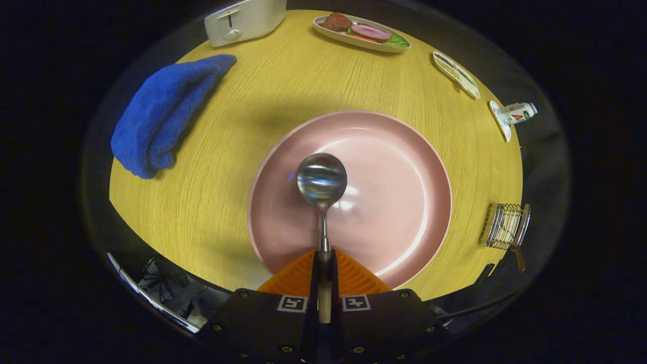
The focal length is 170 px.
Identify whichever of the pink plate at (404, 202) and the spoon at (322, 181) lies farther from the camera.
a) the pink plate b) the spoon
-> a
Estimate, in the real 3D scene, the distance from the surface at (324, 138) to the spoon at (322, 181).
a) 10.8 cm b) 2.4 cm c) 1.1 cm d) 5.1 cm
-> d
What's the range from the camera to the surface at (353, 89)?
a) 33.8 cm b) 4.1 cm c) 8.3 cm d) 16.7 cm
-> d
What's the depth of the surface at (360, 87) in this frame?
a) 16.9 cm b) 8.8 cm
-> a
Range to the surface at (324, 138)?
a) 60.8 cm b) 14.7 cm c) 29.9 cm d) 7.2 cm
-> b
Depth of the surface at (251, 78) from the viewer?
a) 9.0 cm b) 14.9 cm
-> b
